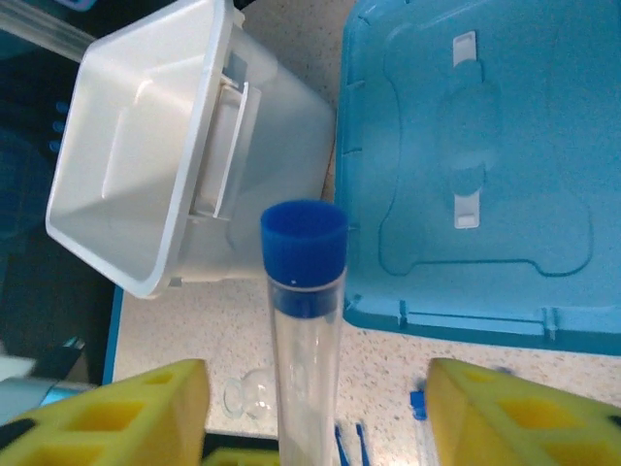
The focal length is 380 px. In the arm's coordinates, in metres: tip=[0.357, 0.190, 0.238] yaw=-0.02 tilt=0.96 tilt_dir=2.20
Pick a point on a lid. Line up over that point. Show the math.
Lid: at (479, 136)
Where the gripper would land: (525, 348)
Gap right in the picture ≈ -0.012 m
Gap up in the picture ≈ 0.160 m
Picture right, in the arm's axes = (cos(yaw), sin(yaw)) = (cos(-0.02), sin(-0.02)) = (1.000, -0.020)
Picture up, in the arm's axes = (-sin(yaw), cos(yaw)) = (0.020, 1.000)
Move = gap right * picture right + gap up * picture up = -0.012 * (1.000, -0.020) + 0.160 * (0.020, 1.000) = (-0.009, 0.160) m
Target = tip + move = (0.357, 0.190) + (-0.009, 0.160) = (0.348, 0.350) m
Length of the move = sqrt((-0.009)^2 + 0.160^2) = 0.160 m
Lined up before the move (within 0.02 m)? 0.160 >= 0.02, so no
